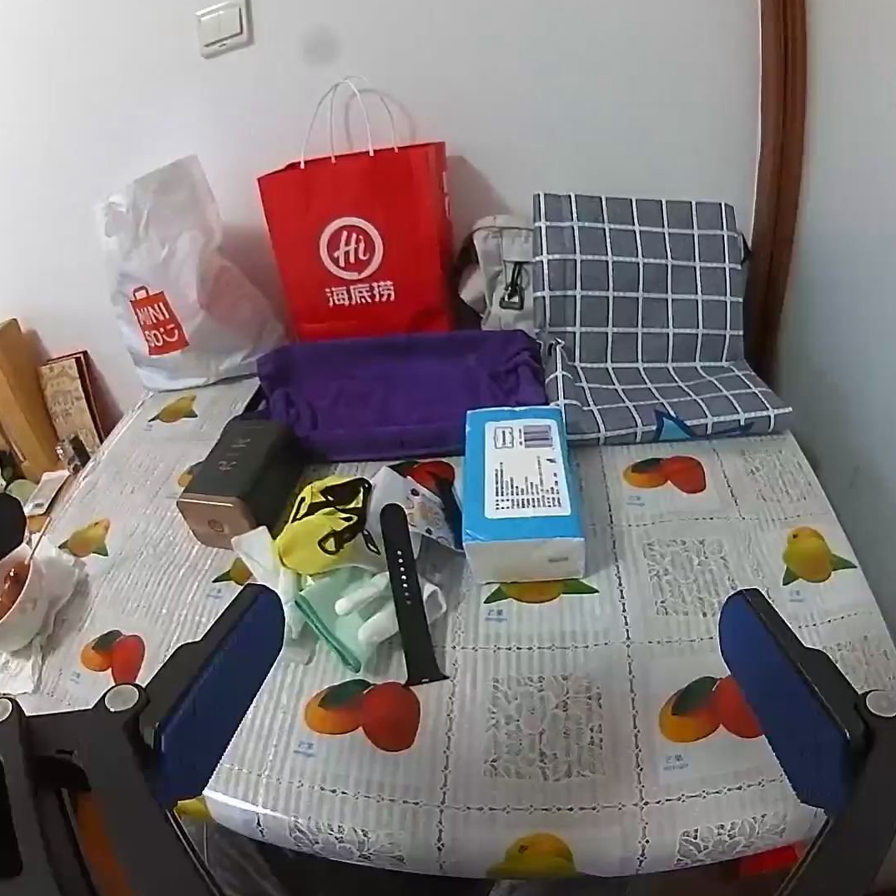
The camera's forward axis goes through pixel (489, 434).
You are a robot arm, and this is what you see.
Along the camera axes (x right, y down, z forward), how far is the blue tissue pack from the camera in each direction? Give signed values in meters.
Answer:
(0.015, 0.037, 0.394)
